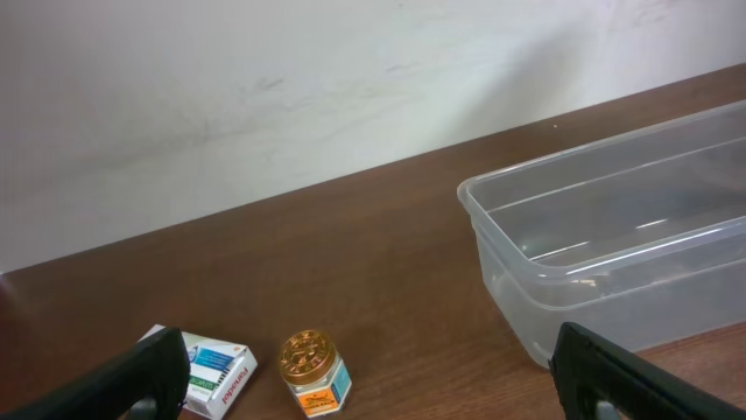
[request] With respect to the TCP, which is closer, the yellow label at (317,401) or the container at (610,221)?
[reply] yellow label
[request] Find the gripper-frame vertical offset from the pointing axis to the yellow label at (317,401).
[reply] 6.4 in down
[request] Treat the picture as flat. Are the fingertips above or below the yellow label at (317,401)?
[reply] Above
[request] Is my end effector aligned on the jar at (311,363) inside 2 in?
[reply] No
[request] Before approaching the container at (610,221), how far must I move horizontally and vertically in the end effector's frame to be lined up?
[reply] 8.6 in right and 3.5 in down
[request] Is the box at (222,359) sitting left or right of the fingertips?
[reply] left
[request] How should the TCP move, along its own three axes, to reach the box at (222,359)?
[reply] 4.8 in left, 6.6 in down and 5.8 in forward
